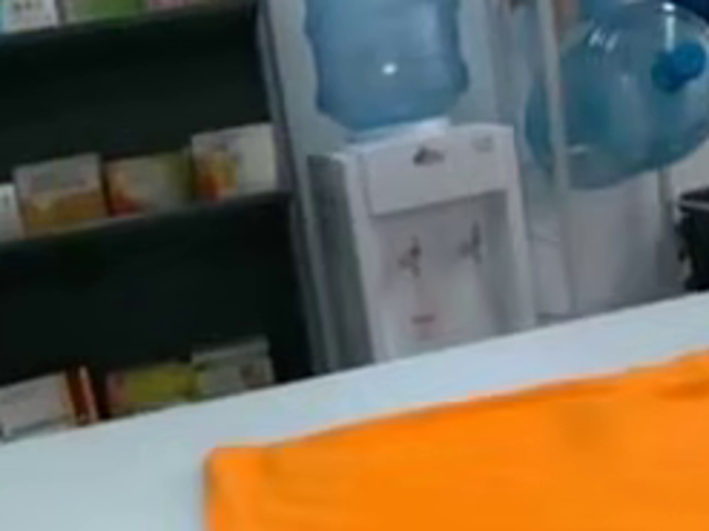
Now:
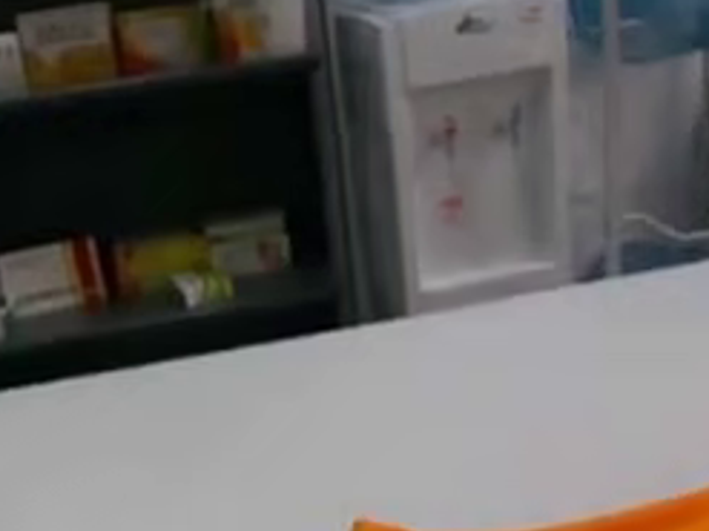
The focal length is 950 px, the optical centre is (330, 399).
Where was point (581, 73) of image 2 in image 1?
[539, 198]
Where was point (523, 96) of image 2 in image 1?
[482, 217]
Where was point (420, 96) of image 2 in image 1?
[384, 221]
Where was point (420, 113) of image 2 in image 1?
[385, 237]
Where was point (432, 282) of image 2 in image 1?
hidden
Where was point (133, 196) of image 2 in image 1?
[124, 329]
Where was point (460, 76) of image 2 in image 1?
[420, 201]
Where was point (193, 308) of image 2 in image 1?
hidden
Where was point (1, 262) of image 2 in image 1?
out of view
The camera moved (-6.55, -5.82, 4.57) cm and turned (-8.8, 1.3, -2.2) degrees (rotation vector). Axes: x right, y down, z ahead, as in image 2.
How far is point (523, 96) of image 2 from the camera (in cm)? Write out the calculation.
Match in image 1: (482, 217)
Lens distortion: small
Without the rotation = (482, 217) rotated by (8.8, -1.3, 2.2) degrees = (476, 67)
Disparity in x = 476 - 523 = -47 px
Pixels from centre = 476 - 330 = 146 px
Depth = (focal length * move right - pixels from centre * move ahead) / disparity = (950 * (-6.55) - 146 * 4.57) / (-47) = (-6222.5 - 667.22) / (-47) = -6889.72 / (-47) = 146.6 cm
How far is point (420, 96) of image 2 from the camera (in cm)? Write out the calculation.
Match in image 1: (384, 221)
Lens distortion: small
Without the rotation = (384, 221) rotated by (8.8, -1.3, 2.2) degrees = (374, 66)
Disparity in x = 374 - 420 = -46 px
Pixels from centre = 374 - 330 = 44 px
Depth = (focal length * move right - pixels from centre * move ahead) / disparity = (950 * (-6.55) - 44 * 4.57) / (-46) = (-6222.5 - 201.08) / (-46) = -6423.58 / (-46) = 139.6 cm
